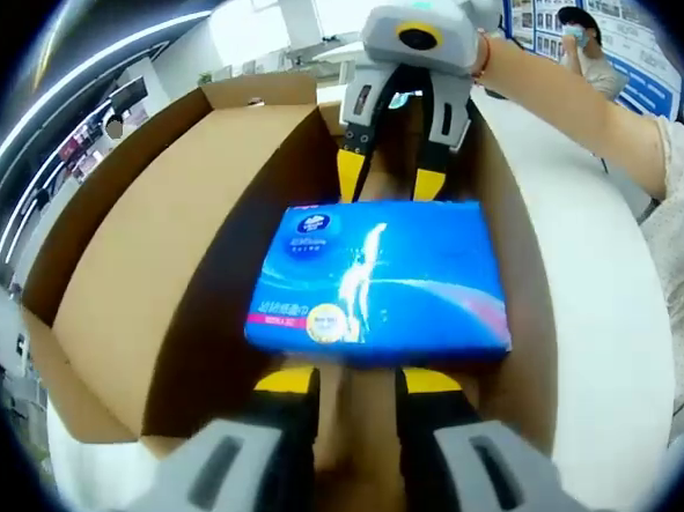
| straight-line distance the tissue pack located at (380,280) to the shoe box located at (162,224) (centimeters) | 13.9 |
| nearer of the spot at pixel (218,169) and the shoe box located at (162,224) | shoe box located at (162,224) |
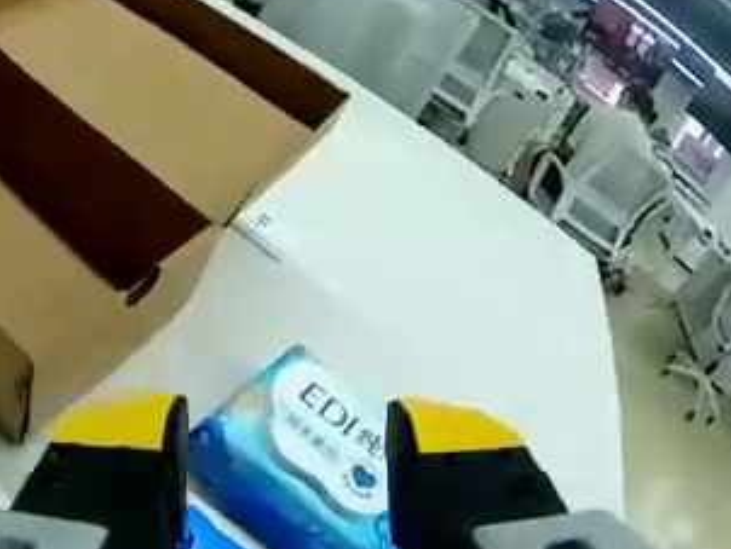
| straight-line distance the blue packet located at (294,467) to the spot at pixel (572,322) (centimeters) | 56.2 |
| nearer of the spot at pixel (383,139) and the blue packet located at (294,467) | blue packet located at (294,467) |
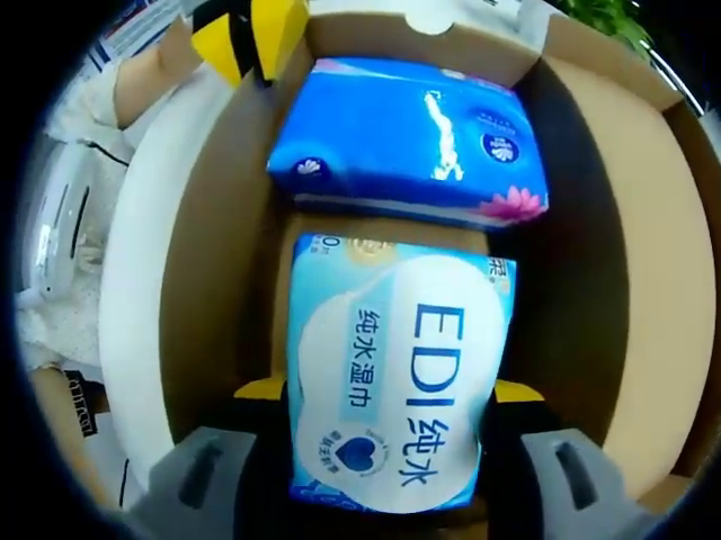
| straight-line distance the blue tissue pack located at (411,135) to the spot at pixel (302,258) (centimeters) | 6.9 |
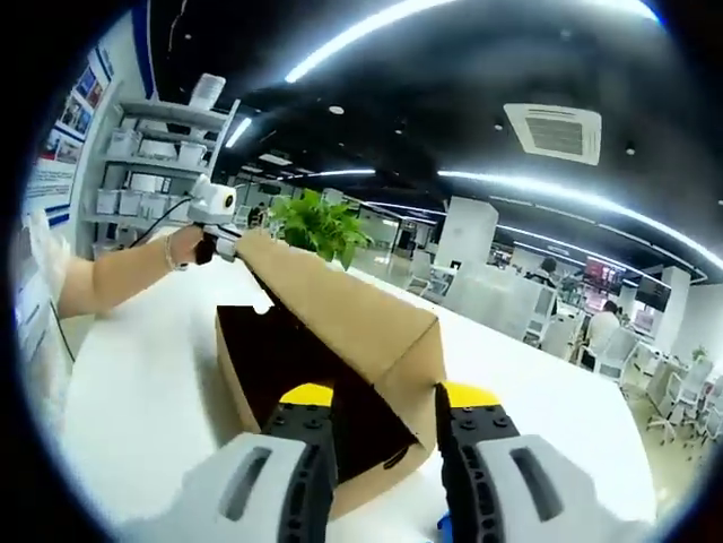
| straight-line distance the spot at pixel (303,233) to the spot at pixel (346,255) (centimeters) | 16.3 |
